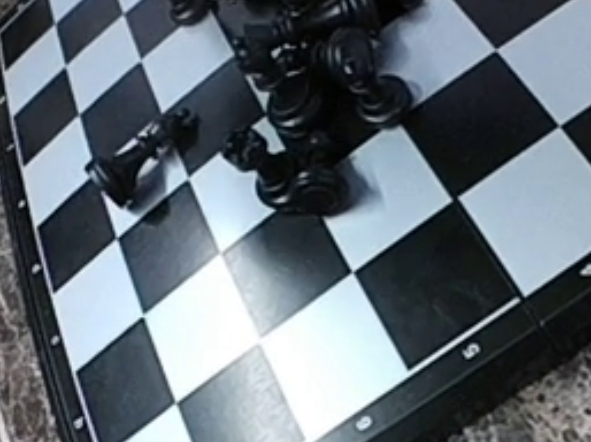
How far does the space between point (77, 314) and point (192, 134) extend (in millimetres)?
68

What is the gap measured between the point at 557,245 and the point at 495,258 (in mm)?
16

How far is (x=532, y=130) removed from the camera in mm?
193

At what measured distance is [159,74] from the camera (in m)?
0.275

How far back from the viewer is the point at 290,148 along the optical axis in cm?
22.8

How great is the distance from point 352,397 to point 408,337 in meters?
0.020

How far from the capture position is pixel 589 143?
0.602ft

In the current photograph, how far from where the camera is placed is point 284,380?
202mm

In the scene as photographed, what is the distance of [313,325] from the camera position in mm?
204

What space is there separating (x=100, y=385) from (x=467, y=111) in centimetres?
13.5

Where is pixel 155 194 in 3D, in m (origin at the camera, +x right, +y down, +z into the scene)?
(-0.045, -0.009, 0.252)

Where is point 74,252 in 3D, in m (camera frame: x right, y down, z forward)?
(-0.075, 0.009, 0.263)

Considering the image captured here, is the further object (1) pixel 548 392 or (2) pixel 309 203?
(2) pixel 309 203

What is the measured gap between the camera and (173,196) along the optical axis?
0.811 feet

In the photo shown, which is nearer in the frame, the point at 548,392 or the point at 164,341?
the point at 548,392

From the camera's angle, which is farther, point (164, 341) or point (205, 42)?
point (205, 42)

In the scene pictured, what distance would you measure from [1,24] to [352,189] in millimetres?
230

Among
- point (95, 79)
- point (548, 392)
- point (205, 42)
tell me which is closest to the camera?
point (548, 392)

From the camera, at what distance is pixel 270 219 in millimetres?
224

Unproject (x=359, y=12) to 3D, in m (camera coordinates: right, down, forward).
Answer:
(0.017, -0.059, 0.218)

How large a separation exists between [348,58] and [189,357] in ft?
0.308

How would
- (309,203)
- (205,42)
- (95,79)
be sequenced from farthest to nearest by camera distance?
1. (95,79)
2. (205,42)
3. (309,203)

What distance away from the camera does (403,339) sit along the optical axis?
0.620ft
